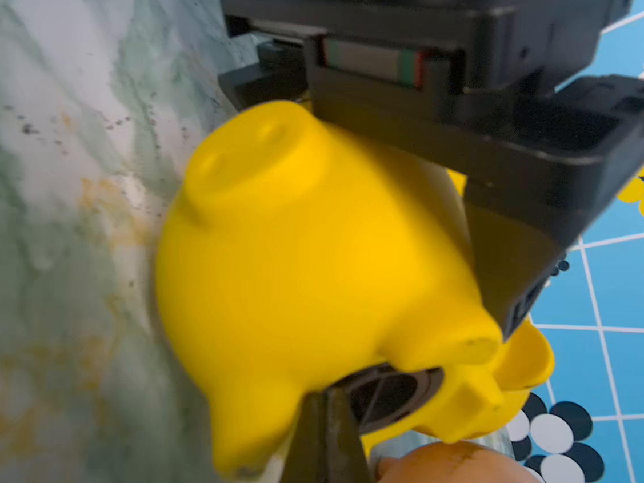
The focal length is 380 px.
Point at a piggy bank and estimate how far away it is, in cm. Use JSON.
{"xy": [318, 289], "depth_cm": 8.1}
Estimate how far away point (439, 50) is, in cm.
6.8
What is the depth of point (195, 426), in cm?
13.8
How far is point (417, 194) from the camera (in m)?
0.087
